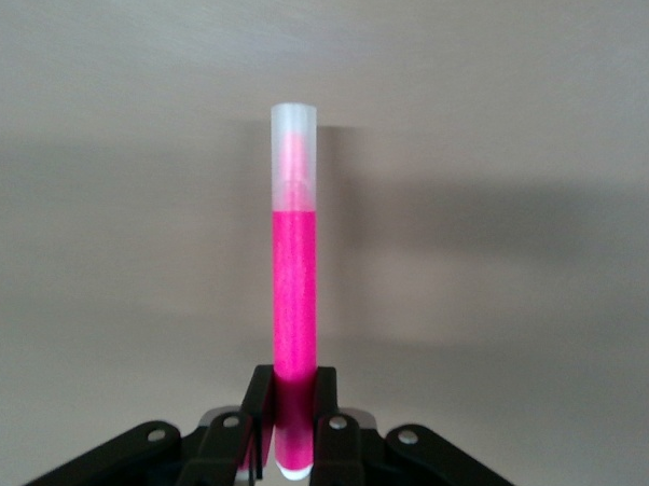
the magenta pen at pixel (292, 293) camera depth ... 14.5 centimetres
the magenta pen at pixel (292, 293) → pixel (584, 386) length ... 15.2 centimetres
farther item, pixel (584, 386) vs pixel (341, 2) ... pixel (584, 386)
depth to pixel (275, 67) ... 16.8 centimetres
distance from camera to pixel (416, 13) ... 15.7 centimetres
